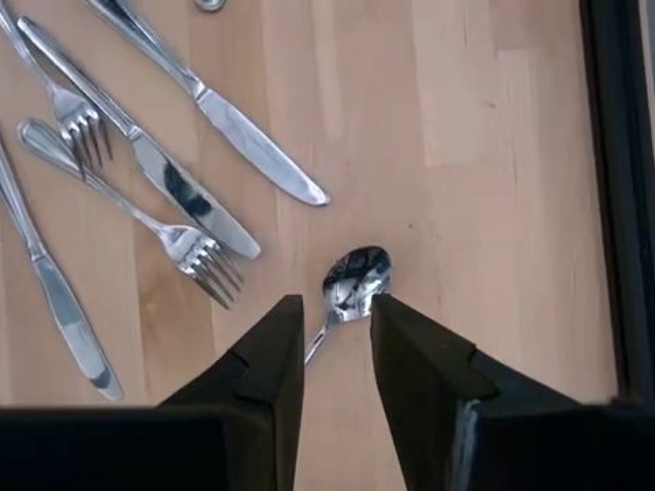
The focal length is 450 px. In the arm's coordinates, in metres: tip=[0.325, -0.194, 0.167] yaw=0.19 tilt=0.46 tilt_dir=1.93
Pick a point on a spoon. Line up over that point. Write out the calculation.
Spoon: at (352, 281)
Spot straight below the gripper: (333, 300)
Error right in the image: about 0.011 m
Error up in the image: about 0.011 m
Image right, in the arm's axes = (cos(yaw), sin(yaw)) = (cos(0.19), sin(0.19)) = (0.982, 0.189)
Image up, in the arm's axes = (-sin(yaw), cos(yaw)) = (-0.189, 0.982)
Move = error right * image right + error up * image up = 0.011 * (0.982, 0.189) + 0.011 * (-0.189, 0.982) = (0.009, 0.013) m
New position = tip + move = (0.325, -0.194) + (0.009, 0.013) = (0.334, -0.181) m
Length of the move = sqrt(0.009^2 + 0.013^2) = 0.016 m
Lined up to begin with (within 0.02 m)? 0.016 < 0.02, so yes
